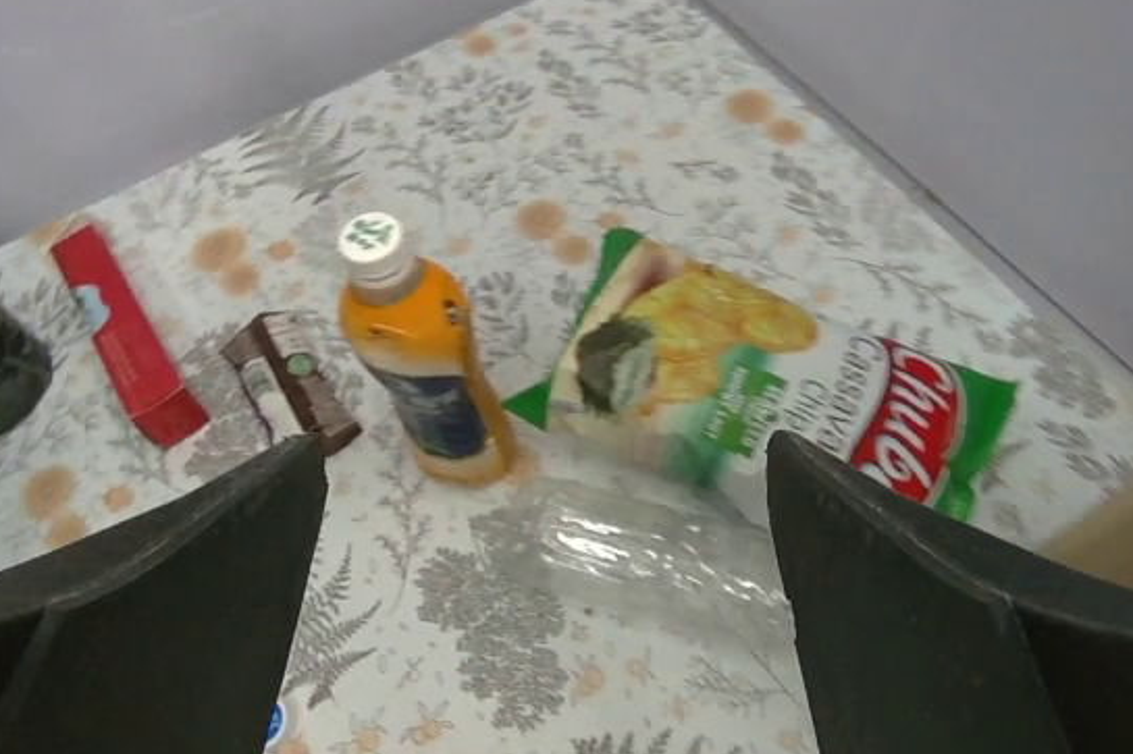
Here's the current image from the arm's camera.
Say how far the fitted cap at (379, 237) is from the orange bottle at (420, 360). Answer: From the fitted cap to the orange bottle it is 0.066 m.
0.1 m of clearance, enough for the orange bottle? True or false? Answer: True
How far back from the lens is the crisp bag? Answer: From where the picture was taken, the crisp bag is about 0.444 m away.
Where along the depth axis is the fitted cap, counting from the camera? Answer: The distance from the camera to the fitted cap comes out to 0.357 m.
